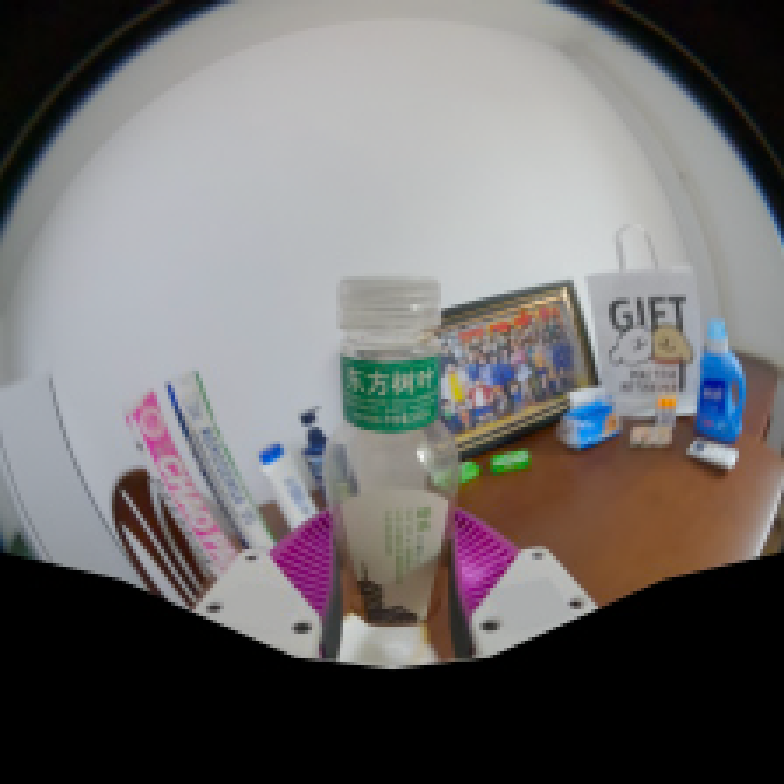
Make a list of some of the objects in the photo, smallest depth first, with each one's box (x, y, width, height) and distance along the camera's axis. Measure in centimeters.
1. blue white tissue pack: [556, 388, 64, 64]; 54.3 cm
2. dark blue pump bottle: [301, 410, 25, 80]; 57.4 cm
3. green small packet: [490, 452, 42, 20]; 58.3 cm
4. green small packet: [462, 462, 18, 21]; 61.4 cm
5. framed group photo: [438, 280, 160, 178]; 70.1 cm

